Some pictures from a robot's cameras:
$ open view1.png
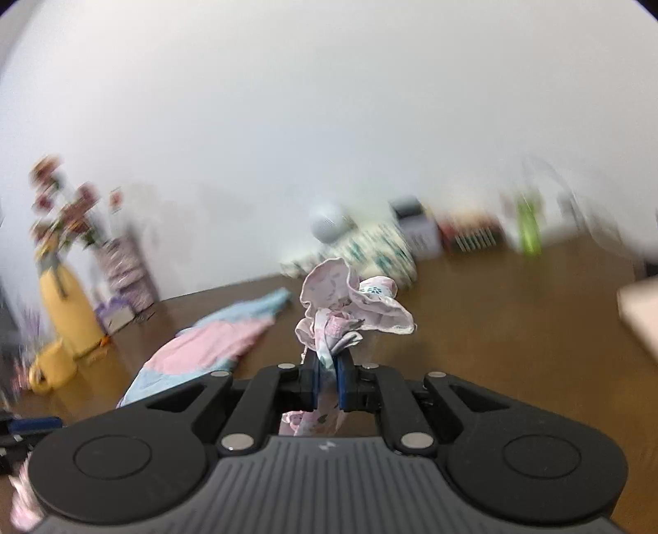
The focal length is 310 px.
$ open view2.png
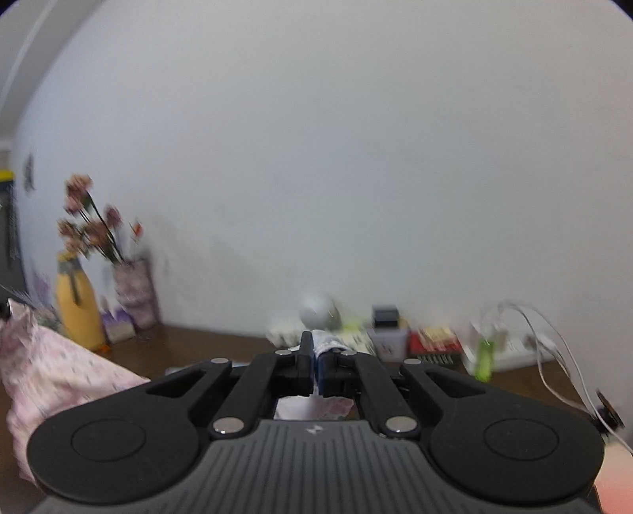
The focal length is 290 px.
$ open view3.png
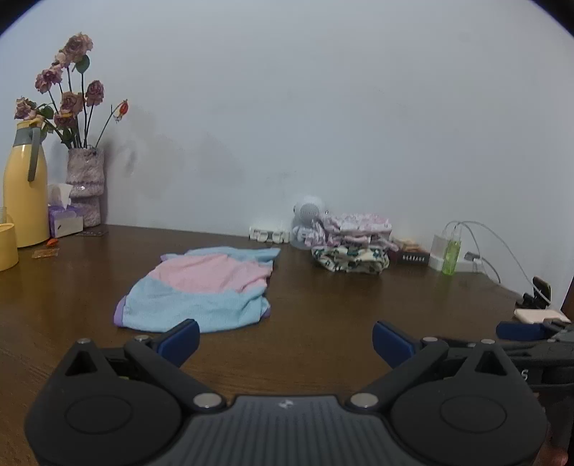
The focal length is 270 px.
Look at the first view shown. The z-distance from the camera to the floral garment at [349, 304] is 14 cm.
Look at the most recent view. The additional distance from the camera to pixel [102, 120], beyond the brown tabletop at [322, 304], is 25 cm.
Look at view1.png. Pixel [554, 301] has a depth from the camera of 30 cm.
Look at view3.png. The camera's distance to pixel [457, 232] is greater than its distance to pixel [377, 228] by 21 cm.
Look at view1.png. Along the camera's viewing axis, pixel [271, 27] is 50 cm out.
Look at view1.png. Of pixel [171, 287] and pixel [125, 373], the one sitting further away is pixel [171, 287].
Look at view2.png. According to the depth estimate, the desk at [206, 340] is 73 cm from the camera.
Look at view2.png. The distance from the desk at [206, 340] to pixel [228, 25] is 93 cm.
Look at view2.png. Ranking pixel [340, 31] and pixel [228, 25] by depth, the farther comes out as pixel [228, 25].
